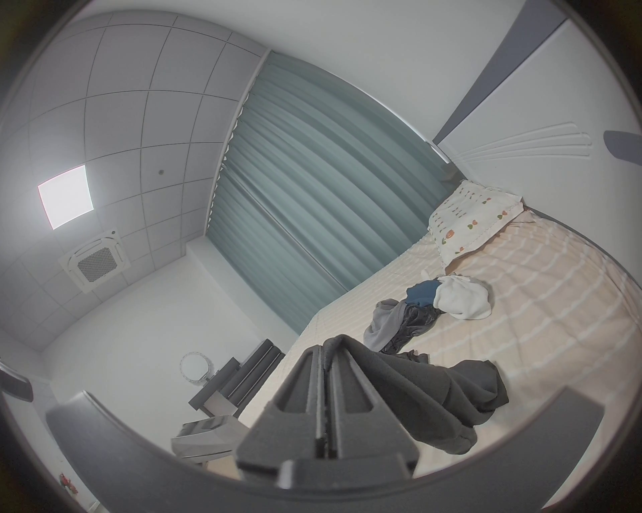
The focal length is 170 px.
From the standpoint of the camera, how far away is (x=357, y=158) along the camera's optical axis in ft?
4.828

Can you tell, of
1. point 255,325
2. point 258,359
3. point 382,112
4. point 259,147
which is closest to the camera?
point 382,112

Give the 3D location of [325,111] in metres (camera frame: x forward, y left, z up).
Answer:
(1.375, -0.053, 1.408)

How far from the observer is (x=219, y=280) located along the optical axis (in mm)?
2937

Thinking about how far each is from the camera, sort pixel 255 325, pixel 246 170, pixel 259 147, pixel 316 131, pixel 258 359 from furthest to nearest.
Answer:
1. pixel 255 325
2. pixel 258 359
3. pixel 246 170
4. pixel 259 147
5. pixel 316 131

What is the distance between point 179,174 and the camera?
1.764 meters

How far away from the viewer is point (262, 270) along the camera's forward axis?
2798 mm

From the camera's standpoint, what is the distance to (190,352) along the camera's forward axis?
2.262 meters

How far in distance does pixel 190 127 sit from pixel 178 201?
3.759 ft

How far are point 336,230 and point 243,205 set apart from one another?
1465 millimetres

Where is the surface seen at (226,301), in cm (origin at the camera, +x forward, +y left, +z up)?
(295.6, 176.0, -84.0)

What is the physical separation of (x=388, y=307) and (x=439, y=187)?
4.184 ft

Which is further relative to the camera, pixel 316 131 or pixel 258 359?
pixel 258 359

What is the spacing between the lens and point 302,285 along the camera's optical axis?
8.286ft

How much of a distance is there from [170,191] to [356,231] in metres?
2.523

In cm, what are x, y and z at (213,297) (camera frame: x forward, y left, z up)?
(300.1, 207.3, -80.0)

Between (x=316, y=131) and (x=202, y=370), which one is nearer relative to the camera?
(x=316, y=131)

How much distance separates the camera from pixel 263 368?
247.4cm

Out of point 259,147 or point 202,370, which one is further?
point 202,370

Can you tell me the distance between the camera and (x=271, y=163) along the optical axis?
6.145 ft

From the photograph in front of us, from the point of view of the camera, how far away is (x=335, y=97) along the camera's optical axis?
1.277m

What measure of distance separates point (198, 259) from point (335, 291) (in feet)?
8.706

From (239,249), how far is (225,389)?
7.489 feet
